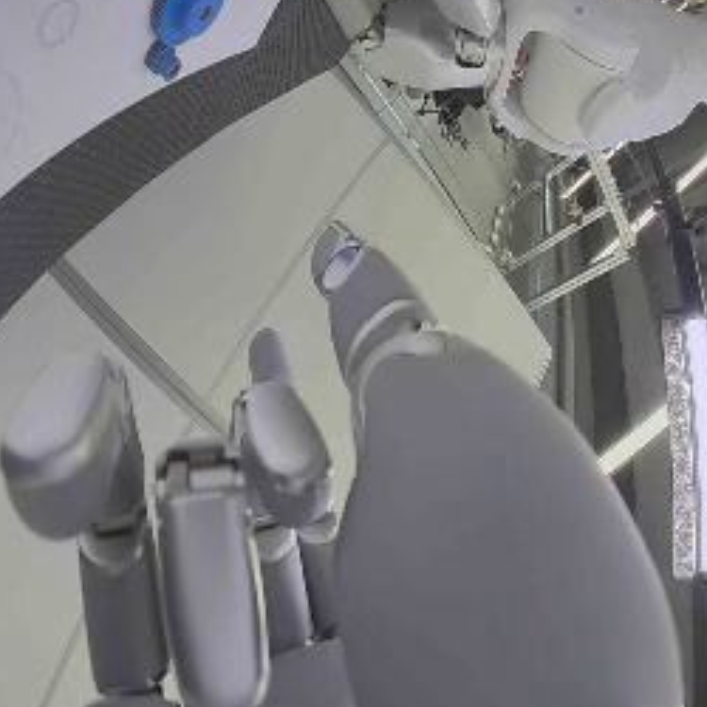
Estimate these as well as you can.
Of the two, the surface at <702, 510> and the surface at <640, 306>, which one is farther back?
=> the surface at <640, 306>
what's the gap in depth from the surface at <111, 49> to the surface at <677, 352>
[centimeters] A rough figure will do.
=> ~34 centimetres
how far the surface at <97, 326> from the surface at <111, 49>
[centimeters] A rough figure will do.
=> ~78 centimetres
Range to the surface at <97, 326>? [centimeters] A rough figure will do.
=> ~82 centimetres
